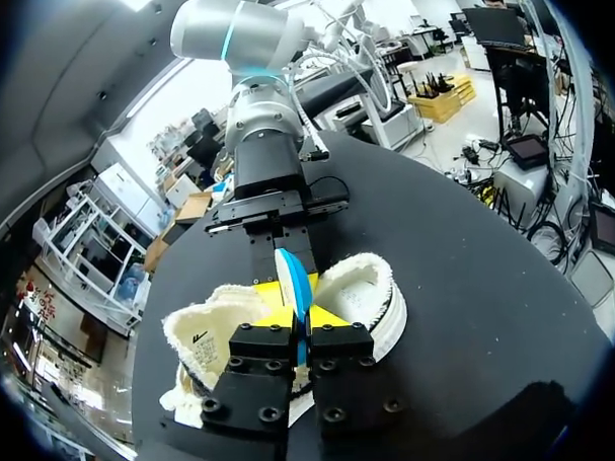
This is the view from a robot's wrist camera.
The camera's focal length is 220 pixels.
The spot at pixel <298, 165> lies at roughly 7.3 in from the camera.
In this image, the depth of the spot at pixel <137, 213> is roughly 118.1 in.
From the lens, the spot at pixel <216, 275> is about 13.2 in away.
Looking through the camera, the spot at pixel <313, 204> is about 7.5 in away.
From the viewpoint of this photo, the spot at pixel <202, 317> is 4.5 in away.
The spot at pixel <188, 158> sits 148.4 in from the camera.
The distance from the camera to the spot at pixel <193, 84> is 127.7 in.
The distance from the spot at pixel <313, 204> to the spot at pixel <216, 275> is 9.4 in.
